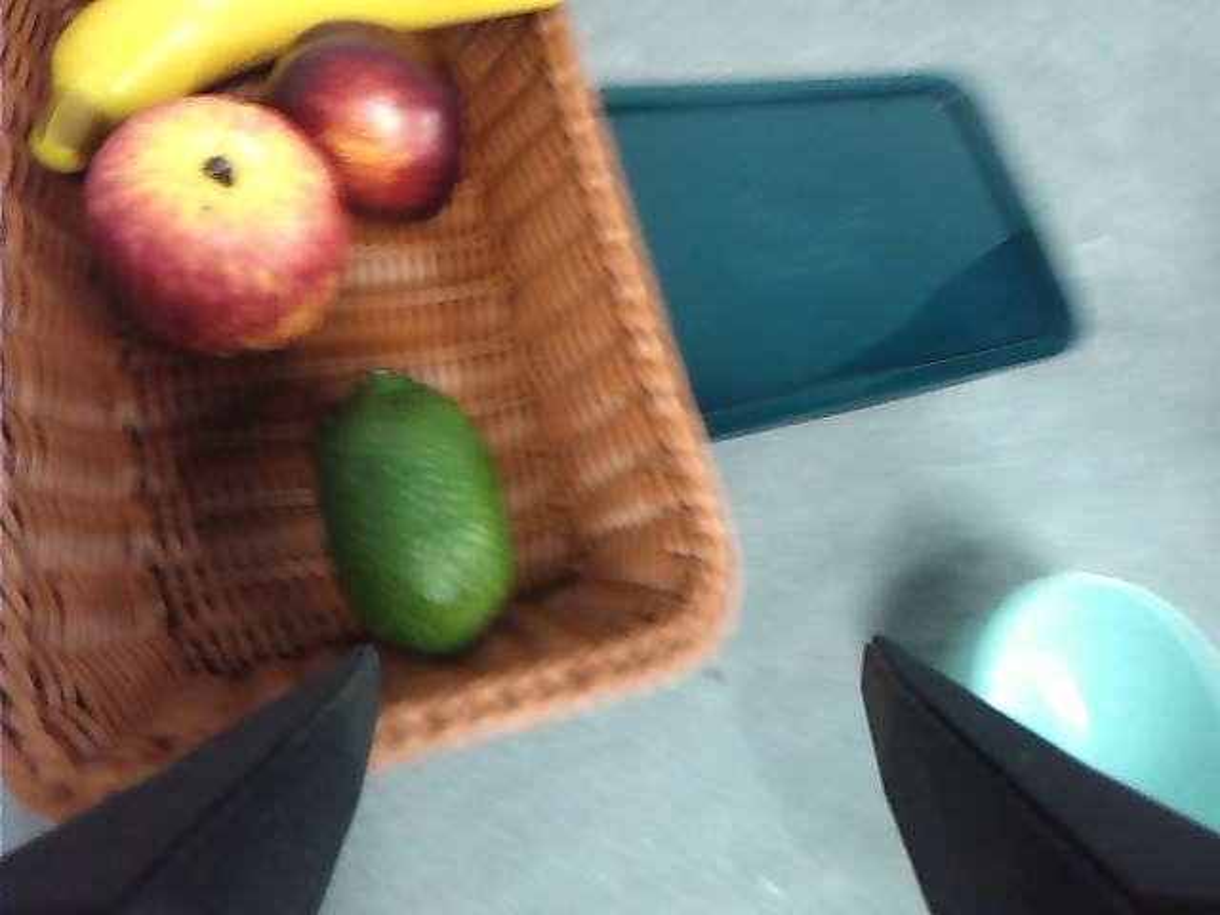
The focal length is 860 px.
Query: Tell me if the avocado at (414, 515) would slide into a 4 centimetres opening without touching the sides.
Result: No.
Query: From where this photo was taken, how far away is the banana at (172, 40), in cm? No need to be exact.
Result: 27 centimetres or so.
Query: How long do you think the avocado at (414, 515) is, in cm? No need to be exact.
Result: Probably 9 centimetres.
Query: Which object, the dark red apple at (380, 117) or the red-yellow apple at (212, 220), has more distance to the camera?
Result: It's the dark red apple.
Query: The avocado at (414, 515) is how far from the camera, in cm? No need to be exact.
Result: Somewhere near 24 centimetres.
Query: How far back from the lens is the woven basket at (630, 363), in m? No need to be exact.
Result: I'd say 0.29 metres.
